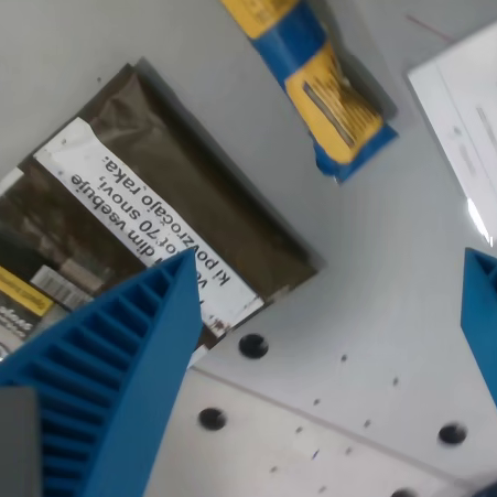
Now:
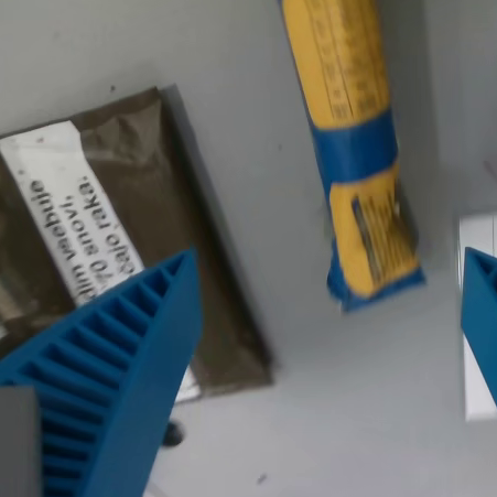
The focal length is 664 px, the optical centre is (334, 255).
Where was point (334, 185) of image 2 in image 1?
[286, 81]
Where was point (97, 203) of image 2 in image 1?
[123, 174]
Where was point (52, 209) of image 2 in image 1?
[94, 194]
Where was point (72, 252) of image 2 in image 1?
[122, 222]
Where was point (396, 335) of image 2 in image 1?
[398, 194]
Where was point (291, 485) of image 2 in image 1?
[369, 354]
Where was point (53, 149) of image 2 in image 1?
[75, 144]
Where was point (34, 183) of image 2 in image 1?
[73, 178]
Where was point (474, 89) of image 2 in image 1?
out of view
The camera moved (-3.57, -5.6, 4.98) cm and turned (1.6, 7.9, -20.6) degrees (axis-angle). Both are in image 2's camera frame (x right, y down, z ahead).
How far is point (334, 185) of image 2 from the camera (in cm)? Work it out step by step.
Same point in image 1: (286, 81)
Lens distortion: small
Without the rotation = (286, 81) rotated by (-1.6, -7.9, 20.6) degrees = (257, 76)
Parallax in y = 76 − 185 = -109 px
Pixels from centre = 76 − 255 = -179 px
Depth = (focal length × move down − pixels from centre × move ahead) / parallax = (664 × (-5.6) − (-179) × 4.98) / (-109) = (-3718.4 − (-891.42)) / (-109) = -2826.98 / (-109) = 25.9 cm
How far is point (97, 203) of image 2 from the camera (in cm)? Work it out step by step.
Same point in image 1: (123, 174)
Lens distortion: small
Without the rotation = (123, 174) rotated by (-1.6, -7.9, 20.6) degrees = (62, 100)
Parallax in y = 100 − 203 = -103 px
Pixels from centre = 100 − 255 = -155 px
Depth = (focal length × move down − pixels from centre × move ahead) / parallax = (664 × (-5.6) − (-155) × 4.98) / (-103) = (-3718.4 − (-771.9)) / (-103) = -2946.5 / (-103) = 28.6 cm
